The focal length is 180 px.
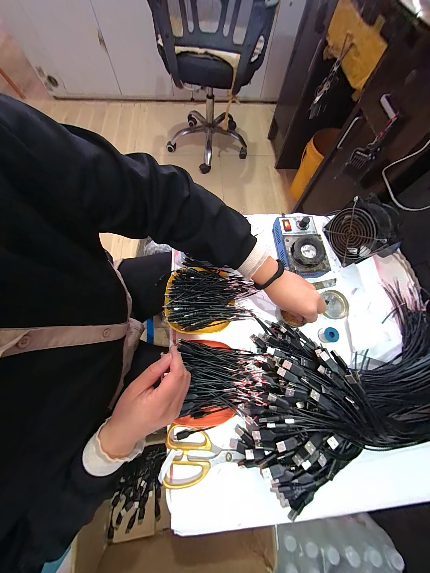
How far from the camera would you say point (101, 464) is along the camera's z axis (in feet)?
0.736

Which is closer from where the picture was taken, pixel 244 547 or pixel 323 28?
pixel 244 547

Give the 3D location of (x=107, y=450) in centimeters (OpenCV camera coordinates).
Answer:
(-13.2, 20.3, 22.4)

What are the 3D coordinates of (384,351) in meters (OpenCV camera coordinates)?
(0.351, 0.135, 0.376)

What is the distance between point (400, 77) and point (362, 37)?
0.888ft

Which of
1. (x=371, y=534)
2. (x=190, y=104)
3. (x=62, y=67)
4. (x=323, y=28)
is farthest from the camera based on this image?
(x=190, y=104)

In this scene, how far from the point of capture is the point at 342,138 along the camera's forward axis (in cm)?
67.7

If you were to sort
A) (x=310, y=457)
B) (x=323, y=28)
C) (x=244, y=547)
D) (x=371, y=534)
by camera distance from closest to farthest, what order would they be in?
1. (x=310, y=457)
2. (x=244, y=547)
3. (x=371, y=534)
4. (x=323, y=28)

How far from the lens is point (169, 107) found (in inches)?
54.04

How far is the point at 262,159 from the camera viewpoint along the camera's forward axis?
1.299 m

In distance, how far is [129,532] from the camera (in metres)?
0.497

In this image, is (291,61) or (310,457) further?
(291,61)

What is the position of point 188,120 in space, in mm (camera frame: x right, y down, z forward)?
(-188, -1177, 1286)

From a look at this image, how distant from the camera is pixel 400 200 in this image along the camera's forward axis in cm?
48.1

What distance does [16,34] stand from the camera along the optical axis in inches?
38.98

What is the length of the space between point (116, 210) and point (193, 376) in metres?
0.276

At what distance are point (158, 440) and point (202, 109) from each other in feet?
6.643

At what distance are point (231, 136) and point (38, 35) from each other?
3.817 feet

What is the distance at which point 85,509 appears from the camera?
0.714ft

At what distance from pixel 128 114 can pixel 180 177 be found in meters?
1.600

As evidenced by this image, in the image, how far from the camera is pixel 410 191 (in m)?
0.464

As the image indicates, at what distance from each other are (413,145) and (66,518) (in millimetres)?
963

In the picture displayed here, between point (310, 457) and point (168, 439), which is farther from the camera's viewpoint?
point (168, 439)
